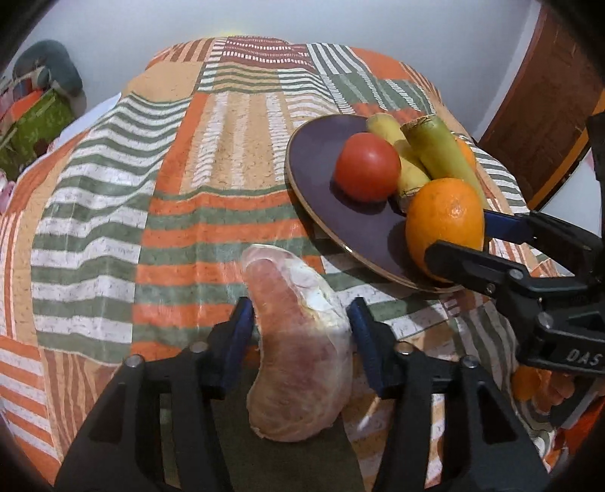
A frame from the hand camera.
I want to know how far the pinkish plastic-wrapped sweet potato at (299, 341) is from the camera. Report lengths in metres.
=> 0.097 metres.
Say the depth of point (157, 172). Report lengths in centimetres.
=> 14.3 centimetres.
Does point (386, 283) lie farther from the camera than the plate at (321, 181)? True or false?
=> False.
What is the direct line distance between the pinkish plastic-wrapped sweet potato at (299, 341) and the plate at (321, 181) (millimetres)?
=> 109 millimetres.
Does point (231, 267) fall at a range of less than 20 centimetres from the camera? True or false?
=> True.
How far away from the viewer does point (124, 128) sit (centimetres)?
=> 15.8 centimetres.
